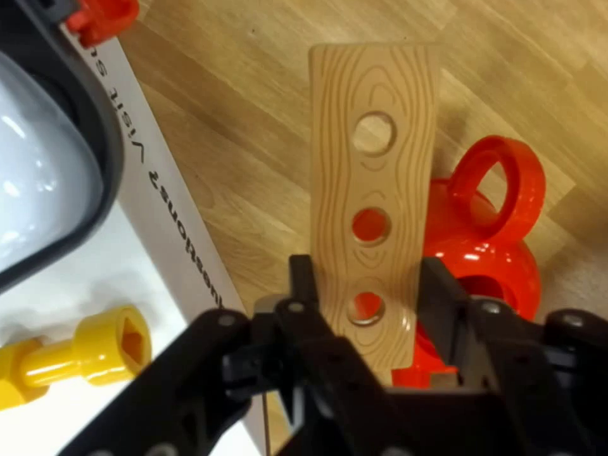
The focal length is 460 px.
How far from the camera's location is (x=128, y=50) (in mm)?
255

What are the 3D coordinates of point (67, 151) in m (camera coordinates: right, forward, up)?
(-0.071, 0.137, 0.023)

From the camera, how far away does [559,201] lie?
0.319 meters

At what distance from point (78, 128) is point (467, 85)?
0.219 meters

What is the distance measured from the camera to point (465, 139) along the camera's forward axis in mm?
290

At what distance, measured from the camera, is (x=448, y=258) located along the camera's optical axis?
0.237m

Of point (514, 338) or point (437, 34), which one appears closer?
point (514, 338)

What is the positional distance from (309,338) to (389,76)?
81 millimetres

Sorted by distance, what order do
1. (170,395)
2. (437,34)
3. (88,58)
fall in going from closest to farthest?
(170,395) < (88,58) < (437,34)

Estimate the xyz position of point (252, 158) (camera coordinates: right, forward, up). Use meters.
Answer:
(-0.032, 0.288, 0.043)

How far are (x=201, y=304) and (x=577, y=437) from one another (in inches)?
7.37

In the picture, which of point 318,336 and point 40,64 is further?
point 40,64

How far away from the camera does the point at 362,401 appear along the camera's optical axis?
0.084 metres

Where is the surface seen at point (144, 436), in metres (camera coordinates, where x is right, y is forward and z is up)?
(-0.028, 0.081, -0.037)

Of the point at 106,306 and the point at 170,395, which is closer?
the point at 170,395

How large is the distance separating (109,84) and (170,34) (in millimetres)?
63

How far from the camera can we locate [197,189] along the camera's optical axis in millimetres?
294

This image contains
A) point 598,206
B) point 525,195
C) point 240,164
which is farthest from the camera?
point 598,206

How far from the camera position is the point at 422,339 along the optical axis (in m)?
0.264

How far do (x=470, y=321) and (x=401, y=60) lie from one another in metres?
0.076

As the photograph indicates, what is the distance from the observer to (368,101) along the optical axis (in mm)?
140

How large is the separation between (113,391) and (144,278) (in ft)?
0.219

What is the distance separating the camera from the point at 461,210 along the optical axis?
25.6 cm
